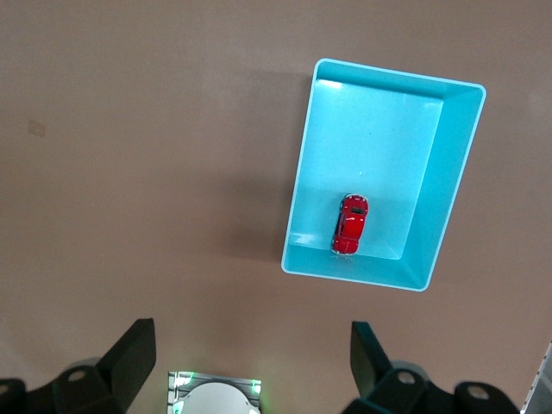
**With a close-up lens at one fixed working distance, which of the red beetle toy or the blue box located at (448,181) would take less scanning to image completely? Format: JSON**
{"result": "the red beetle toy"}

**If a gripper is opened to exactly fit the blue box located at (448,181) and then used on the red beetle toy, would the opening be too narrow or too wide? Format: JSON**
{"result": "too wide"}

**If the goal is to get the blue box located at (448,181) nearer the photo's vertical midline, should I tap its left or right side? Format: JSON**
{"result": "right"}

